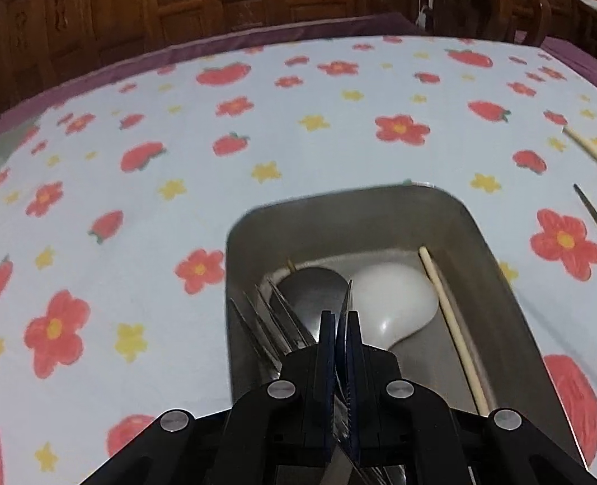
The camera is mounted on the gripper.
How much farther the spot at (122, 39) is than the spot at (533, 347) from the camera: 835 millimetres.
Going straight from the spot at (211, 129) to the spot at (356, 150) covers 153 millimetres.
Of the spot at (215, 147) and the spot at (587, 215), the more distant from the viewpoint is the spot at (215, 147).
Measured from the camera, the spot at (120, 389) is 171 millimetres away.
In camera coordinates, the spot at (211, 129) has a depth of 336 millimetres.
The depth of the spot at (356, 150) is 289 millimetres.
